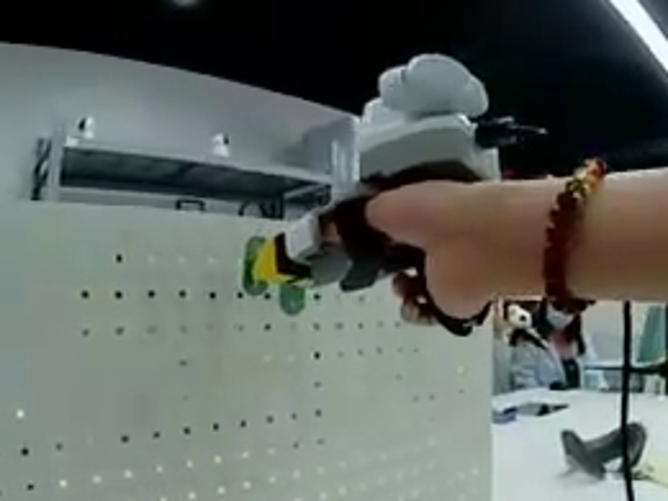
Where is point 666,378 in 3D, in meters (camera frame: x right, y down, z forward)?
(1.364, 0.485, 1.890)

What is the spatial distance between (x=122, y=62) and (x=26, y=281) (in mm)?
3001

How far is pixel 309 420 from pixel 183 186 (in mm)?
2569

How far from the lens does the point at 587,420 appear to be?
4.389 ft

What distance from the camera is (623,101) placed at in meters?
4.232

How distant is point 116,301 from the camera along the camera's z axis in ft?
1.219

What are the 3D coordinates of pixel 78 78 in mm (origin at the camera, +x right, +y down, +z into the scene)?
(-1429, -1008, 2700)

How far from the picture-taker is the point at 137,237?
15.24 inches

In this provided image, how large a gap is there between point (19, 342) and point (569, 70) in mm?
4331

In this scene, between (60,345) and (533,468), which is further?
(533,468)

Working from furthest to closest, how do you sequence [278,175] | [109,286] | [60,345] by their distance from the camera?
1. [278,175]
2. [109,286]
3. [60,345]

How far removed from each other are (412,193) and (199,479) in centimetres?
27.6

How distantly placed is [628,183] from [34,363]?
36.2cm

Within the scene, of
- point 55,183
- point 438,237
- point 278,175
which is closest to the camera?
point 438,237

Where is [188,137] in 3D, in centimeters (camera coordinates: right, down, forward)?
(-86.4, -68.9, 311.9)

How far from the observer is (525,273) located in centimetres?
22.4

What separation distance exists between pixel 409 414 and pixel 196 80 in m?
3.075

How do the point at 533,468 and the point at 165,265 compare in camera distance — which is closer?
the point at 165,265

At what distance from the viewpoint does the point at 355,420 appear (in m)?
0.497

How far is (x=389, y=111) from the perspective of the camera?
1.023ft

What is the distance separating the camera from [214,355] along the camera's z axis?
0.416m

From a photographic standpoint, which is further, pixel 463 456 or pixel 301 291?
pixel 463 456

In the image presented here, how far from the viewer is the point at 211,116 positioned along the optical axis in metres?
3.238
